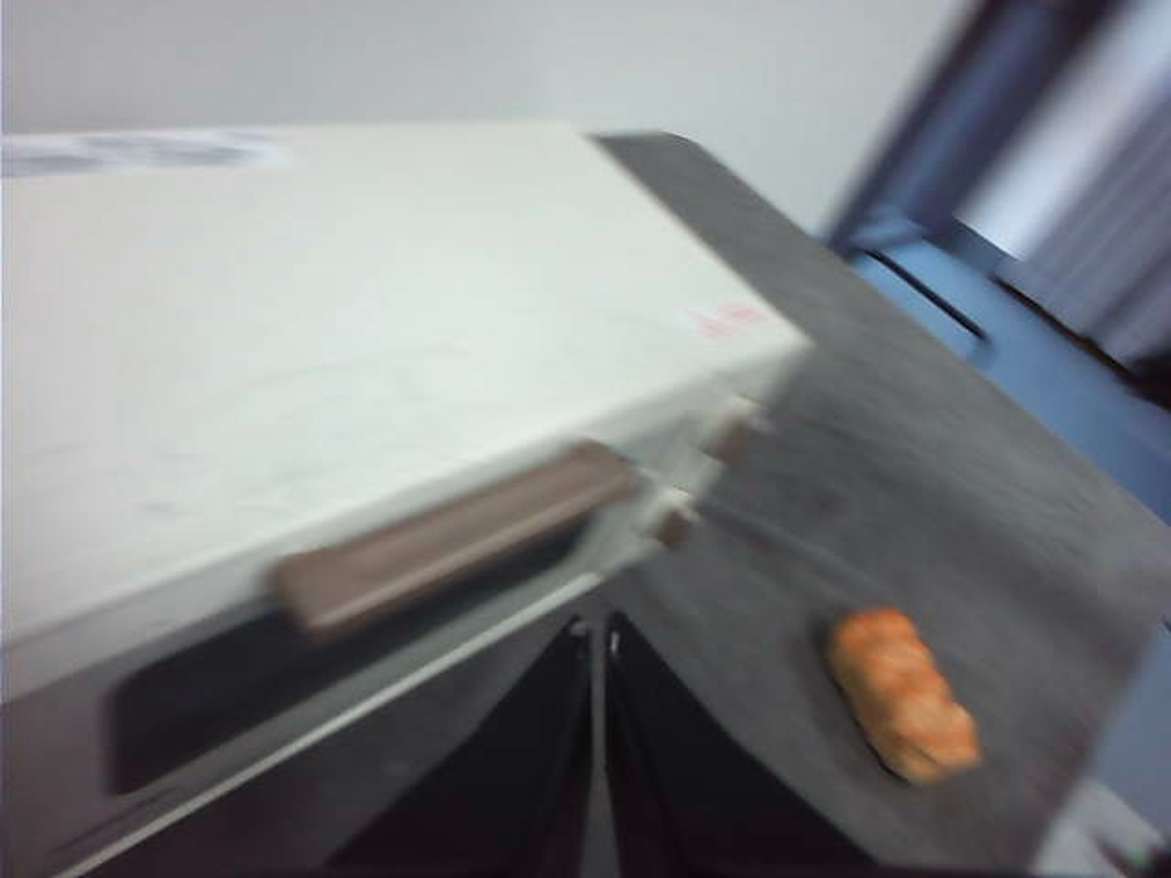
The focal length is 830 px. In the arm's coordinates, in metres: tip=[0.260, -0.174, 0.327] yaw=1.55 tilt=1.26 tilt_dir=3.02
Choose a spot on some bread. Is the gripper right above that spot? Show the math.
Bread: at (902, 690)
Going straight down, the gripper lands: below the image
Gap right in the image ≈ 0.270 m
Gap up in the image ≈ 0.217 m
Image right, in the arm's axes = (cos(yaw), sin(yaw)) = (cos(1.55), sin(1.55)) = (0.021, 1.000)
Image up, in the arm's axes = (-sin(yaw), cos(yaw)) = (-1.000, 0.021)
Move = gap right × image right + gap up × image up = 0.270 × (0.021, 1.000) + 0.217 × (-1.000, 0.021) = (-0.211, 0.275) m
Goal = tip + move = (0.260, -0.174) + (-0.211, 0.275) = (0.049, 0.101) m
Distance to move = √((-0.211)² + 0.275²) = 0.347 m
Lined up (within 0.02 m)? 0.347 ≥ 0.02, so no
